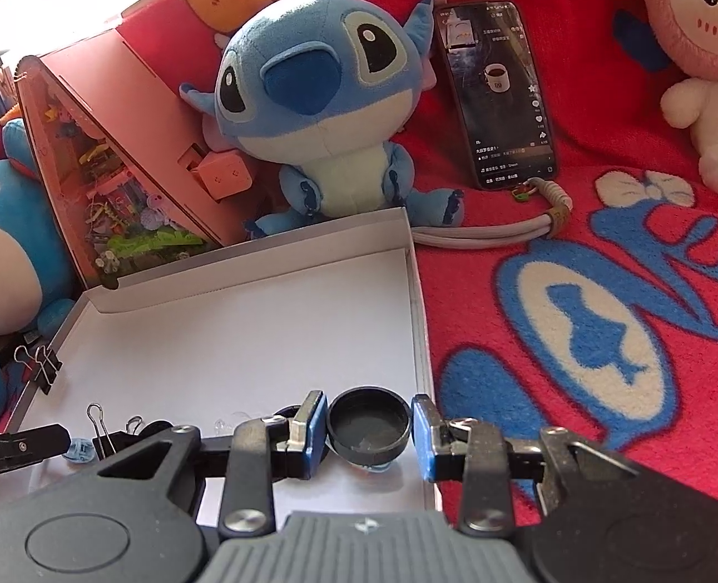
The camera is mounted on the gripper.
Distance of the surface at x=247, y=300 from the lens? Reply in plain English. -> The range from the camera to the surface at x=247, y=300 is 11.6 inches.
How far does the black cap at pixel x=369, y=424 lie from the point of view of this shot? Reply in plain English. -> The black cap at pixel x=369, y=424 has a depth from the camera of 5.7 inches.
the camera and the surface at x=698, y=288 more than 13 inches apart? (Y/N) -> N
